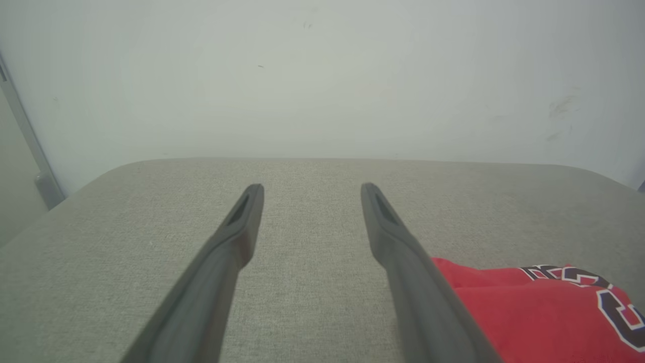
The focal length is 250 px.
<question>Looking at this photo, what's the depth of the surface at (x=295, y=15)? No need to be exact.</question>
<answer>approximately 53cm</answer>
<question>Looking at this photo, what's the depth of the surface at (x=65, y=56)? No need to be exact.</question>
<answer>approximately 53cm</answer>
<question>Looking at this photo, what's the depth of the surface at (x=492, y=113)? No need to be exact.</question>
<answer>approximately 67cm</answer>
